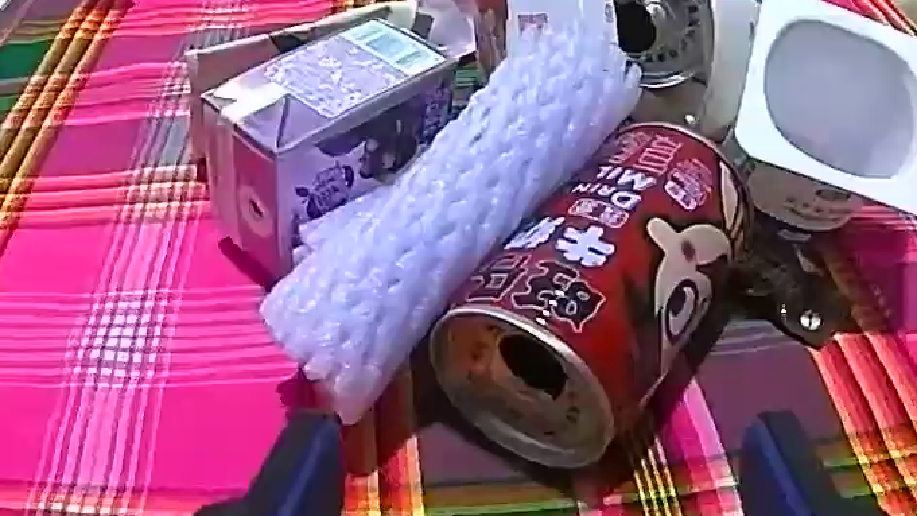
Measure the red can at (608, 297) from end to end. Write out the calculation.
True size ≈ 9.7 cm
Edges: (479, 444), (728, 162)
Size in the image = √((728 - 479)² + (444 - 162)²) = 376 px
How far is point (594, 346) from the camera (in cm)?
17.1
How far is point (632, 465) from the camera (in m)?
0.199
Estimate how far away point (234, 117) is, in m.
0.210
